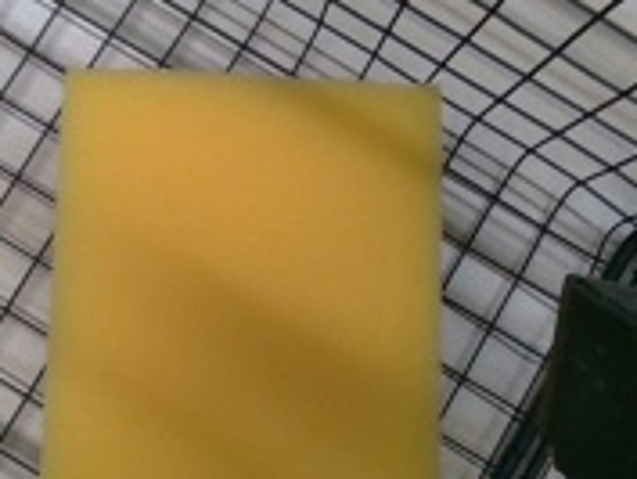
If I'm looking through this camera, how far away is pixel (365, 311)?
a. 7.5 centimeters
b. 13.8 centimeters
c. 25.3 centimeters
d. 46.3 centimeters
b. 13.8 centimeters
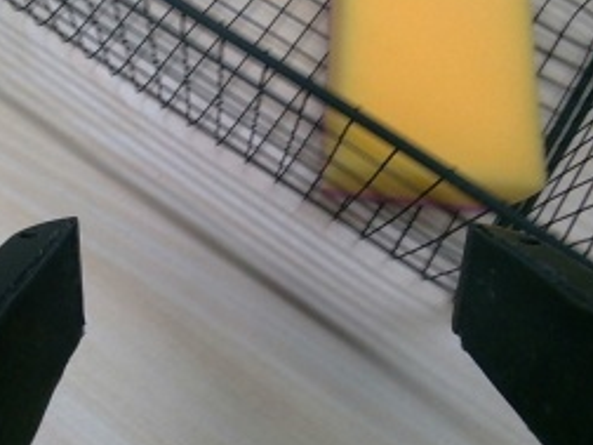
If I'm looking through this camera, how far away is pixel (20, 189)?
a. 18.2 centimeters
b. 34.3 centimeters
a. 18.2 centimeters
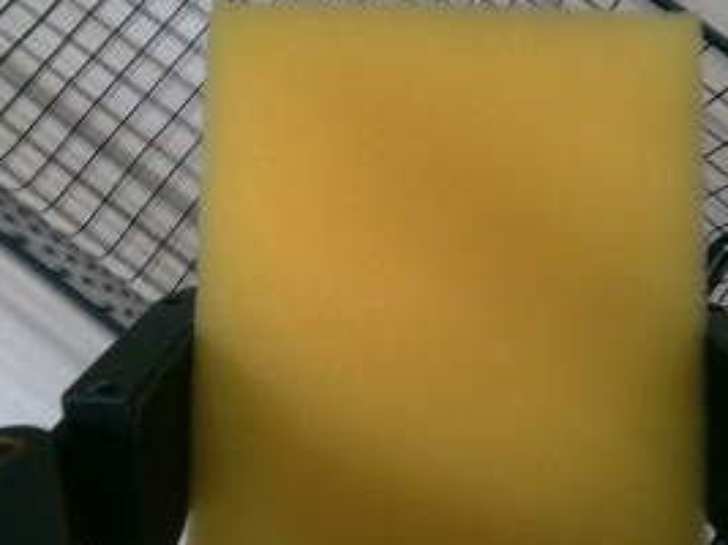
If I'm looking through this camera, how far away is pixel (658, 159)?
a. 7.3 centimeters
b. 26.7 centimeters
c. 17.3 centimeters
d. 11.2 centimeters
a. 7.3 centimeters
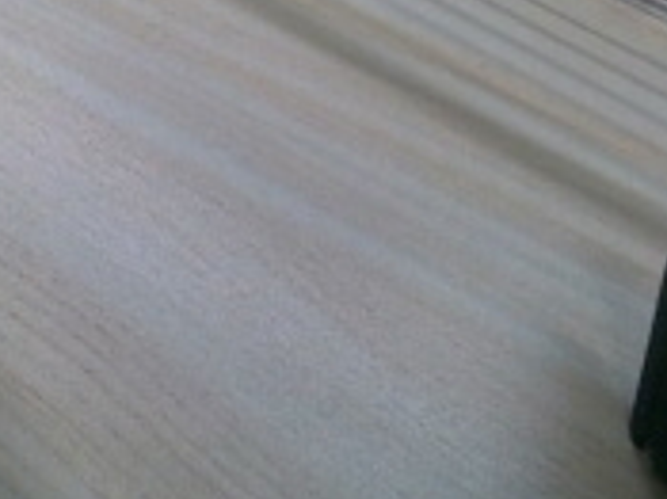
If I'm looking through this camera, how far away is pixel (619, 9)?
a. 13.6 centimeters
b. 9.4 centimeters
a. 13.6 centimeters
